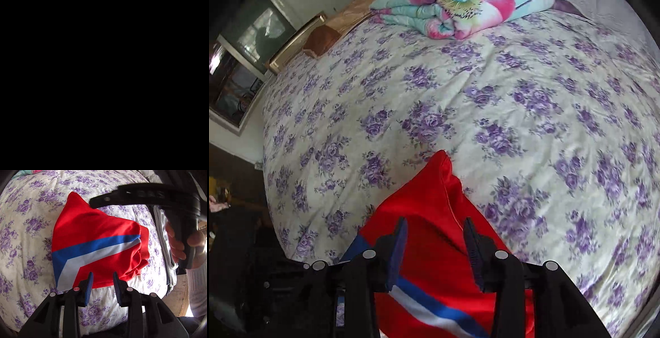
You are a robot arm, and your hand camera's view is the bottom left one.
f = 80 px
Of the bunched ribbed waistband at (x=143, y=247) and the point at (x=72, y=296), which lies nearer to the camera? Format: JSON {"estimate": "point at (x=72, y=296)"}
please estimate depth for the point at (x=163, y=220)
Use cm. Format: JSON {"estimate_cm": 38.4}
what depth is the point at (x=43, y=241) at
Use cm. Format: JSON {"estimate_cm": 12.4}
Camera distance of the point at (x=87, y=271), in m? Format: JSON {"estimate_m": 0.135}
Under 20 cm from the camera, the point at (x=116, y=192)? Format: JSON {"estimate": true}
